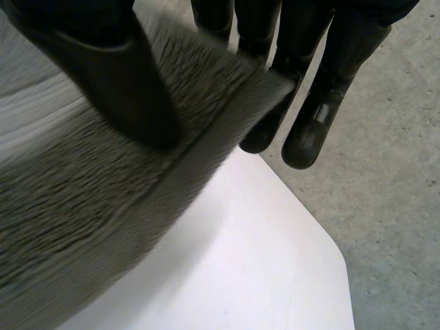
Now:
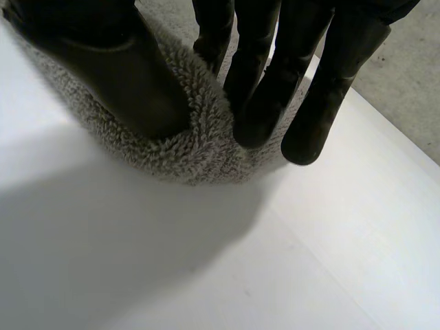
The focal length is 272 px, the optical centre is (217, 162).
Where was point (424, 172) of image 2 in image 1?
[257, 183]
